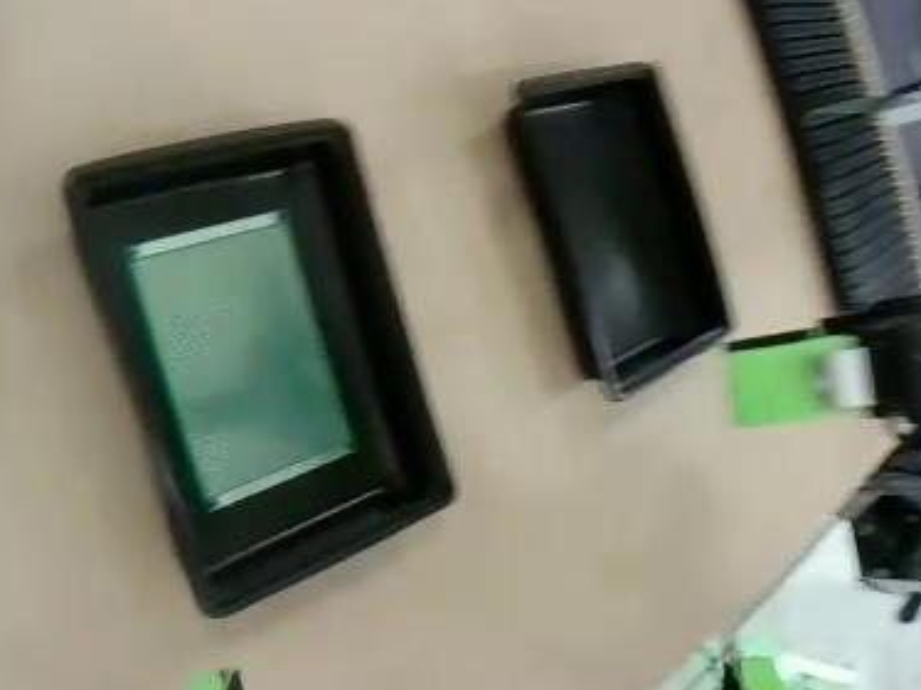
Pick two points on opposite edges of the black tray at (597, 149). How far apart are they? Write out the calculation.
True size ≈ 18.7 cm
Edges: (574, 74), (664, 371)
Size in the image = √((664 − 574)² + (371 − 74)²) = 310 px
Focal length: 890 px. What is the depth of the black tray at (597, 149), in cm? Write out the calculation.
Distance = focal length × true size / size in the image = 890 × 18.7 / 310 = 53.7 cm
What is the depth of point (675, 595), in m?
0.578
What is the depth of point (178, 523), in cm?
33.5
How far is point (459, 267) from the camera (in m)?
0.473
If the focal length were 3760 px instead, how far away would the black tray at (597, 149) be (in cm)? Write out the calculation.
Distance = focal length × true size / size in the image = 3760 × 18.7 / 310 = 226.8 cm
